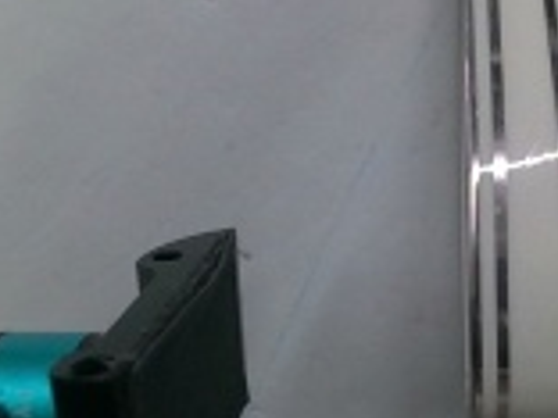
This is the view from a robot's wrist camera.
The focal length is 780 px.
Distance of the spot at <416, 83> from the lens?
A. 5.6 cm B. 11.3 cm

B

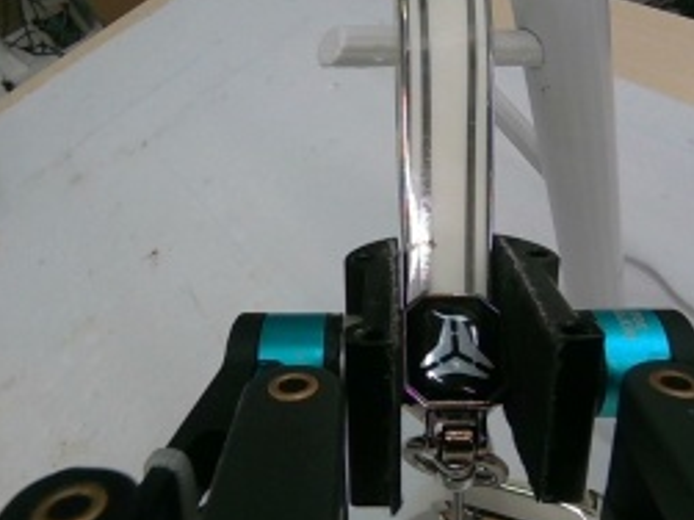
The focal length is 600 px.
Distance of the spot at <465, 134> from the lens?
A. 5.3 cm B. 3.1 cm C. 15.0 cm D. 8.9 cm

D

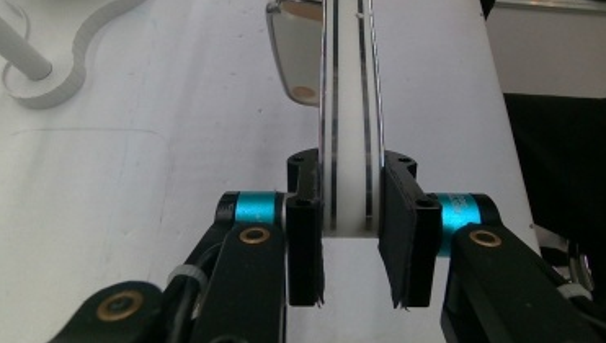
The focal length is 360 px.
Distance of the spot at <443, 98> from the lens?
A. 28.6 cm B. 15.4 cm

A

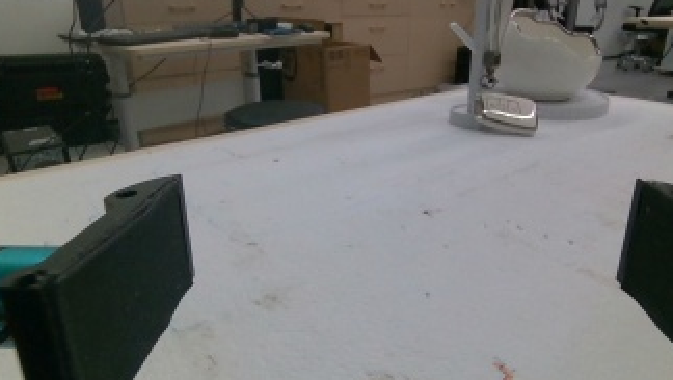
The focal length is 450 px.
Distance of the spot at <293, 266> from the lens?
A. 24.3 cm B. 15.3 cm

A

